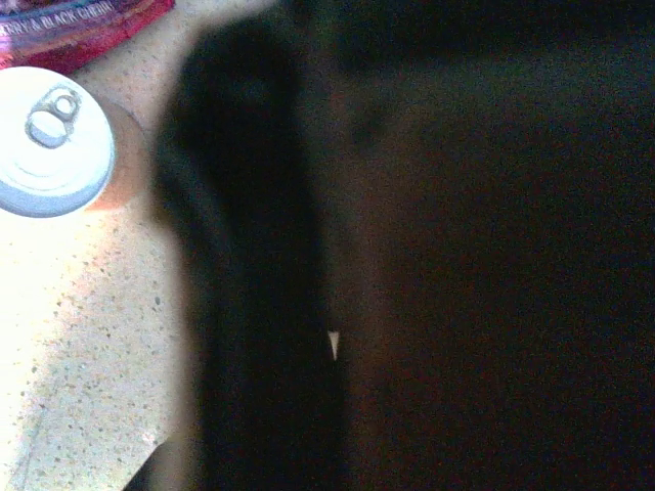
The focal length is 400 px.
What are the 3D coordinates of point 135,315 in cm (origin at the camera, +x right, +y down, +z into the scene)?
(-13.3, 4.9, 27.4)

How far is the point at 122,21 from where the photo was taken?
0.23 metres

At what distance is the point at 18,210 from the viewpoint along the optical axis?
7.92 inches

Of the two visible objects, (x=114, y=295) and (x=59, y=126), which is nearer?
(x=59, y=126)

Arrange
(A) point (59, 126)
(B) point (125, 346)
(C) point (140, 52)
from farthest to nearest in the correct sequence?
(B) point (125, 346) → (C) point (140, 52) → (A) point (59, 126)

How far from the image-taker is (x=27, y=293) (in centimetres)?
26.4

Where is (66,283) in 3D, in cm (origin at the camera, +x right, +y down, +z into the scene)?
(-17.6, 2.6, 26.6)

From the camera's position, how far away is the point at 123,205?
0.27m

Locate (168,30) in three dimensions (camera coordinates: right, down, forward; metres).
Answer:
(-0.103, -0.139, 0.256)

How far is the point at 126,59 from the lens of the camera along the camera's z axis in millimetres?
255

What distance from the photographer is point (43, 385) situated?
272 mm

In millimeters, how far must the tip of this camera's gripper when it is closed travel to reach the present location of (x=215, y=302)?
201

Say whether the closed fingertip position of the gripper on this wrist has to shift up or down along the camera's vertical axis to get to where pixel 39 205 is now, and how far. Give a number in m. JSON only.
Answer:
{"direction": "up", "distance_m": 0.055}

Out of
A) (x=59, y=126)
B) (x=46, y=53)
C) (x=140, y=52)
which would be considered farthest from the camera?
(x=140, y=52)

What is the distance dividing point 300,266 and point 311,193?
0.05 m

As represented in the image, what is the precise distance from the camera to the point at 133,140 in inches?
9.16

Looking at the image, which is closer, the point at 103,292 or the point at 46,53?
the point at 46,53

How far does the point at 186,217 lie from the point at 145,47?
0.11m

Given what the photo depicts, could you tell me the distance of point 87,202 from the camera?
0.672ft

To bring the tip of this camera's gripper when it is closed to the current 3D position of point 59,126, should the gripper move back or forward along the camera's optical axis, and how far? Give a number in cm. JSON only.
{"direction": "forward", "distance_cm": 10.7}

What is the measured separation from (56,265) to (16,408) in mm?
104

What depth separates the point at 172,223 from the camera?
0.886 feet

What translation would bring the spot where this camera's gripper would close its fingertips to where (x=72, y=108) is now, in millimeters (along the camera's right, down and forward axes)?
(-130, -103, 106)

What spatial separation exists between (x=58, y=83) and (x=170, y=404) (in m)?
0.21

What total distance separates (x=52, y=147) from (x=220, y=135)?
98 mm
